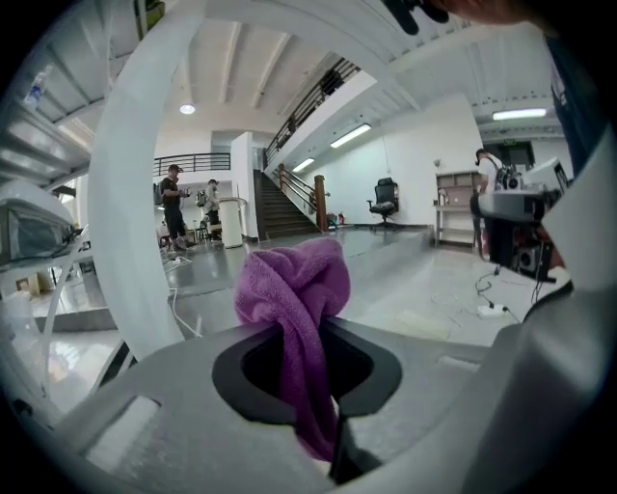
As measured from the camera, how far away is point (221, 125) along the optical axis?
15.111 ft

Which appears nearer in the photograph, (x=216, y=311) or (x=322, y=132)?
(x=216, y=311)

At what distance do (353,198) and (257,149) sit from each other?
6.160 meters

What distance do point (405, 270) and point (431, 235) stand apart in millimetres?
1511

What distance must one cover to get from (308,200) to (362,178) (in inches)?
58.86

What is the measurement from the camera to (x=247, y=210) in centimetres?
250.7

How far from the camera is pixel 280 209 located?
355.5 centimetres

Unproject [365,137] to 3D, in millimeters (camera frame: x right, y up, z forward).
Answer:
(1469, 2682, 2962)

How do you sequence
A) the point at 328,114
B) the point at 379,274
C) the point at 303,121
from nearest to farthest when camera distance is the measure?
the point at 379,274
the point at 328,114
the point at 303,121

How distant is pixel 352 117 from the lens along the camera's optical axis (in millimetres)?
2430

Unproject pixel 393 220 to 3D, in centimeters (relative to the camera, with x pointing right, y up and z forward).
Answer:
(193.1, 56.3, 291.0)

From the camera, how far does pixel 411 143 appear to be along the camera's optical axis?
2159 mm

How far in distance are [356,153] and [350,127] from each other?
2.242 feet

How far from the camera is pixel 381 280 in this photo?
1.195 metres

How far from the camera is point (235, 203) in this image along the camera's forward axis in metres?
2.047

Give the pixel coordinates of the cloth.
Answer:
[294, 290]

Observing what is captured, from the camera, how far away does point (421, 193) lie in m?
2.278

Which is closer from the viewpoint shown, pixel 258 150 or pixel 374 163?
pixel 374 163
